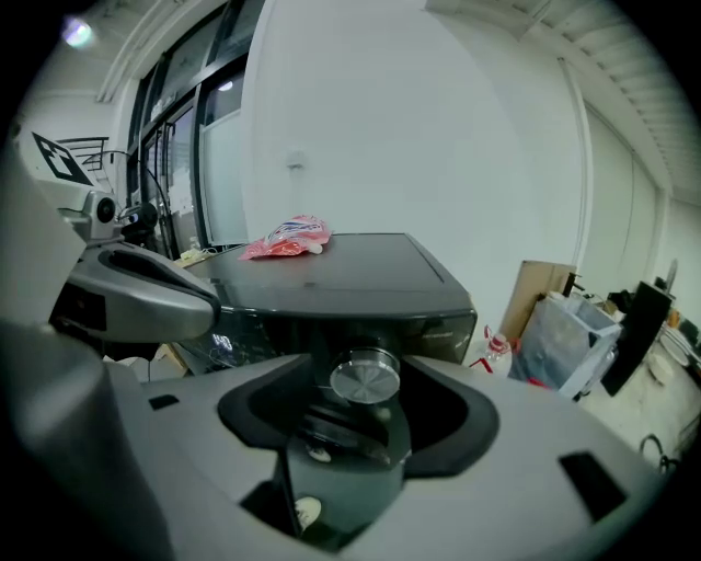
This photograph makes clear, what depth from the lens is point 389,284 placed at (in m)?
0.19

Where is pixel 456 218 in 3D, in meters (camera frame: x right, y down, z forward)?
(0.521, -0.301, 0.746)

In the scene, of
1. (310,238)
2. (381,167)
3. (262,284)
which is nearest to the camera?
(262,284)

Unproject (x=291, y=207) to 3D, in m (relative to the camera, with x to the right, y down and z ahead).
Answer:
(-0.355, -0.390, 0.853)

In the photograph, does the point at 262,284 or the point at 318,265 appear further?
the point at 318,265

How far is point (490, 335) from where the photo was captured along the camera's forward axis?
0.62 meters

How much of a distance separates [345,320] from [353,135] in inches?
35.69

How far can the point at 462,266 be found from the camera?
0.83 metres

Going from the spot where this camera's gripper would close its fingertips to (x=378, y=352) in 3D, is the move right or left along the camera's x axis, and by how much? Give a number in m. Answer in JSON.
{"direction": "right", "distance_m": 0.027}

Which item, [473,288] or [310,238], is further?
[473,288]

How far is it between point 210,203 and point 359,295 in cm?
193.2

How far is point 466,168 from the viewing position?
63.8 centimetres

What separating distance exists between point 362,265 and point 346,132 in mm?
811

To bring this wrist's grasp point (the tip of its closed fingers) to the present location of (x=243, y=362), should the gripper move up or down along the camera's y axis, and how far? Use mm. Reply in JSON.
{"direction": "down", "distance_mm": 53}

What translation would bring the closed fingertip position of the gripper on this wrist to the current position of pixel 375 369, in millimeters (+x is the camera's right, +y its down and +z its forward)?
(24, 24, 19)

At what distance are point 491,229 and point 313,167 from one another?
1.01m

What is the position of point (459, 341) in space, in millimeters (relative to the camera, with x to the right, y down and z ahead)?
(98, 61, 134)

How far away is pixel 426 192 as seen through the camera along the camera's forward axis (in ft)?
2.37

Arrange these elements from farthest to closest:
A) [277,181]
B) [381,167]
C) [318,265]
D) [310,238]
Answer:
[277,181] → [381,167] → [310,238] → [318,265]

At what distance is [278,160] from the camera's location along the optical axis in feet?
2.48

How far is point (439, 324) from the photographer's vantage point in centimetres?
13.0

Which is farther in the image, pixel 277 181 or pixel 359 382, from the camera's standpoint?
pixel 277 181

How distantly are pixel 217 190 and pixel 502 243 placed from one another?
2267 millimetres

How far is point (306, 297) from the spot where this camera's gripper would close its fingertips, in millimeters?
82

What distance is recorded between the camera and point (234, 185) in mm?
1138

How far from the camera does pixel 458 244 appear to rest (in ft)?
2.60

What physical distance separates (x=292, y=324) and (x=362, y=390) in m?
0.09
